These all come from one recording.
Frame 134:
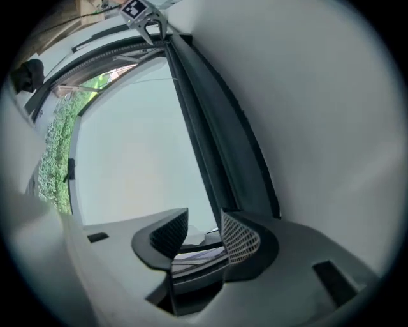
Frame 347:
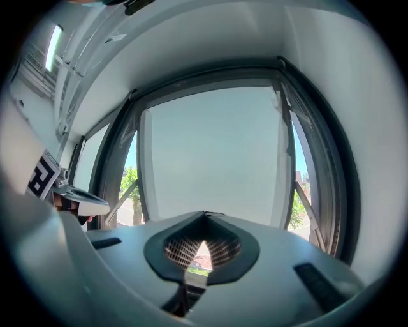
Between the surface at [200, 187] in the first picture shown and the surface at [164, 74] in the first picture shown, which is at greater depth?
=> the surface at [164, 74] in the first picture shown
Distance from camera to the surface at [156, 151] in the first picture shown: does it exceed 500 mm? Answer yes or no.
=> no
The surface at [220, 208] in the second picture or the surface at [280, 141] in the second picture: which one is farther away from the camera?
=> the surface at [220, 208] in the second picture
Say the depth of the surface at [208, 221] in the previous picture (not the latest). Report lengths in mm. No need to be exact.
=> 240 mm
